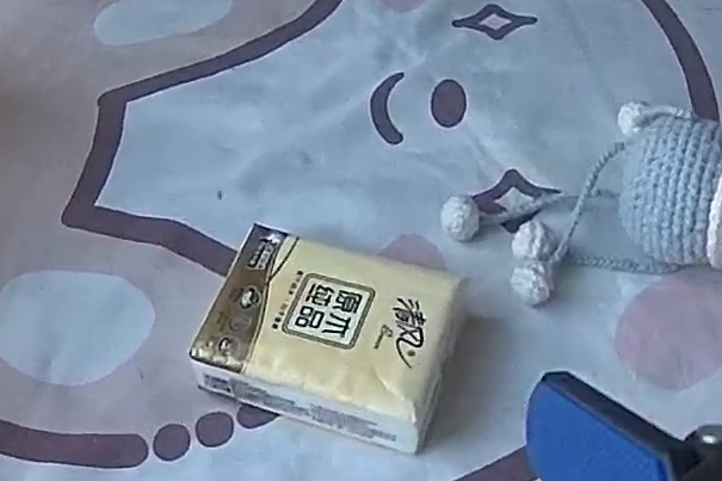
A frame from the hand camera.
the yellow tissue pack @ 318,333 how wide
Measure in mm. -> 73 mm
distance from camera to the cartoon-print cloth @ 105,80 (mm)? -> 390 mm
I want to know how far the yellow tissue pack @ 318,333 is from the camera. Measure in mm. -> 261 mm
